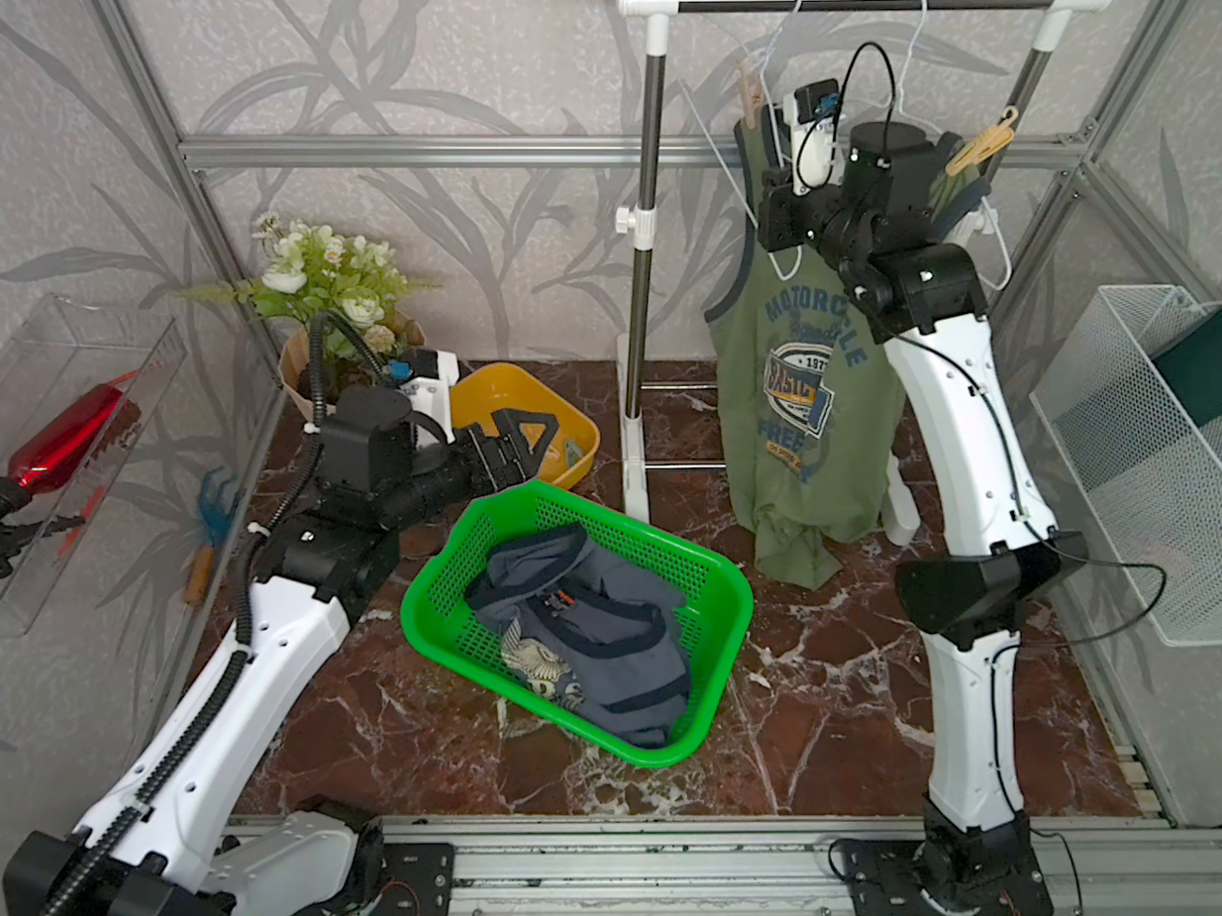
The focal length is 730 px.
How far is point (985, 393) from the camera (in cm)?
54.7
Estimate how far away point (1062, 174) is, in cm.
98.6
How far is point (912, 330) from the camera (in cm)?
55.5
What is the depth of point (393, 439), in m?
0.556
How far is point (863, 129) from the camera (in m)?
0.583
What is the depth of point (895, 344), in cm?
57.0
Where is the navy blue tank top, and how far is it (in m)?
(601, 635), 0.814 m
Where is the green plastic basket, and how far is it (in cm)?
(713, 593), 88.5 cm
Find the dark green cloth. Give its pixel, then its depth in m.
(1212, 373), 0.709 m
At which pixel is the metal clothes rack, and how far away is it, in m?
(1054, 0), 0.644 m
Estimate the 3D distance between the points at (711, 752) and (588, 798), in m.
0.149
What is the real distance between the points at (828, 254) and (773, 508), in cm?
38.9
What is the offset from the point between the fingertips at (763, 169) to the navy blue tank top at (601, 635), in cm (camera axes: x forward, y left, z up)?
4.7, 17.0, -50.3
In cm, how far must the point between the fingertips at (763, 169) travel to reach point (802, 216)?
12.4
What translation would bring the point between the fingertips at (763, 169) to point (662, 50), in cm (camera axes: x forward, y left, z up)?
-8.7, 11.5, 8.0
